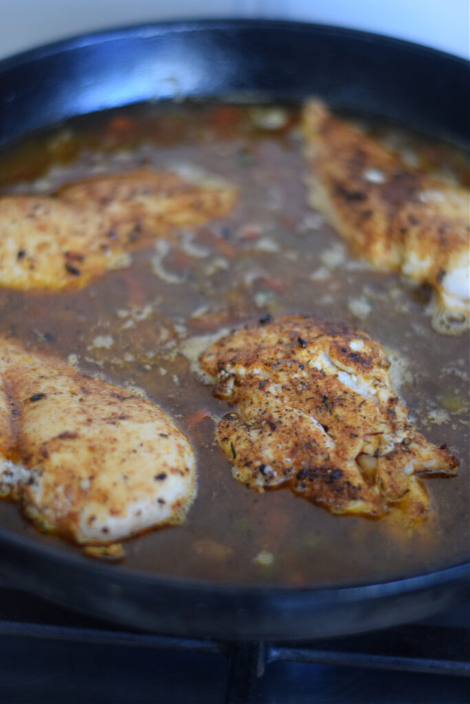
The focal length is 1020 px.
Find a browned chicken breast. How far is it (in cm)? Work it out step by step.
Location: (321, 416)
Edge pixels: (215, 343), (426, 497)
Apparent size = √((426 - 215)² + (497 - 343)²) = 261 px
True size ≈ 11.0 cm
Depth = focal length · true size / apparent size = 1020 · 11.0 / 261 = 43.0 cm
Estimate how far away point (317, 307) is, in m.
0.49
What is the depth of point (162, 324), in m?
0.48
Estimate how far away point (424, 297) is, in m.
0.50
